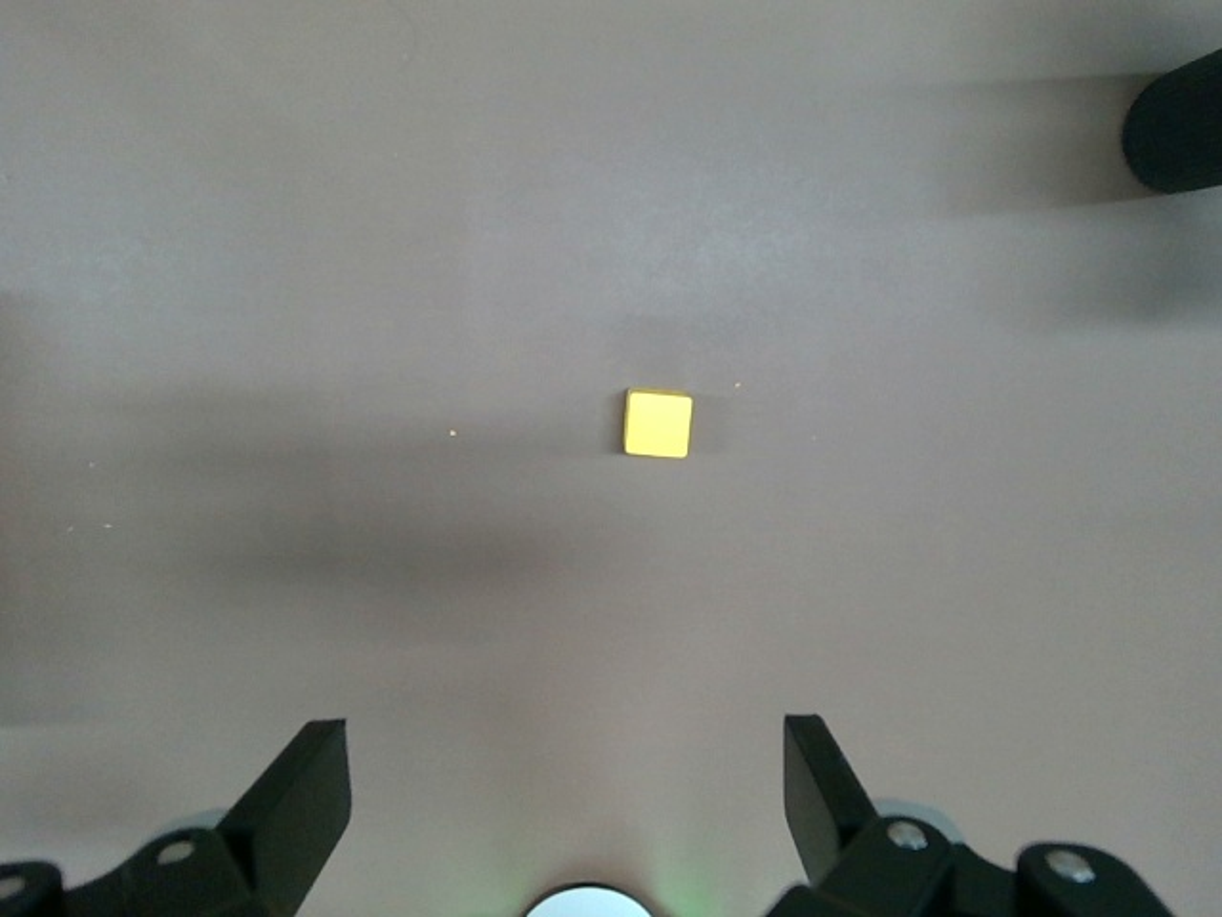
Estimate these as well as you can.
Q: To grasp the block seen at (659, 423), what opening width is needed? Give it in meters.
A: 0.055 meters
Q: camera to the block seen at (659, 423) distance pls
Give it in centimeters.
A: 59.5 centimeters
